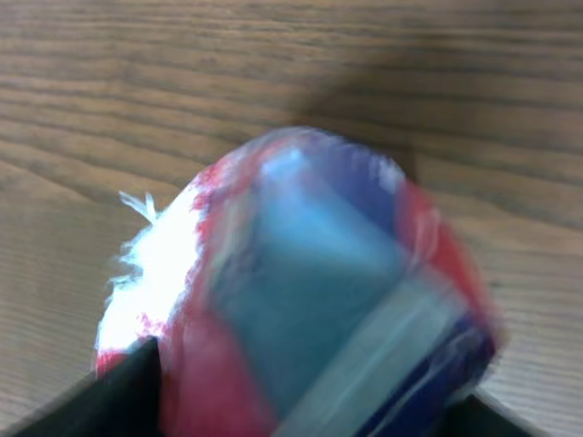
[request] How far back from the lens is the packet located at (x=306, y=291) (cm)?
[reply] Approx. 9.4 centimeters.
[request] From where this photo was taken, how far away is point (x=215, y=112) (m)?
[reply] Approx. 0.201 meters.
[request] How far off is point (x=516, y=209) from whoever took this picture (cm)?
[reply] Approx. 17.1 centimeters.
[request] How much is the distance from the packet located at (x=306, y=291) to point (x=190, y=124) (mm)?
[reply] Approx. 141 millimeters.
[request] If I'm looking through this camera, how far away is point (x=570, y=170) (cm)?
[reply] Approx. 16.6 centimeters.
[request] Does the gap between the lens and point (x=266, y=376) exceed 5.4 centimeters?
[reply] Yep.
